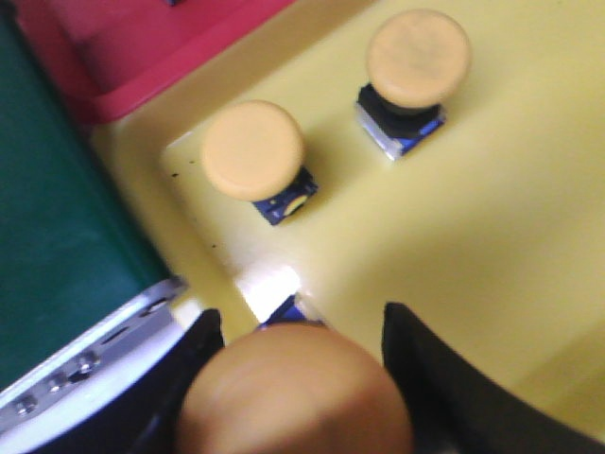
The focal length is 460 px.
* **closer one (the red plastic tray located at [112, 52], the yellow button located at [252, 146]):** yellow button
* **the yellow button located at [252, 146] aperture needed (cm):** 3.8
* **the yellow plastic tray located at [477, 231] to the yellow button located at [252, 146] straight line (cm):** 12.8
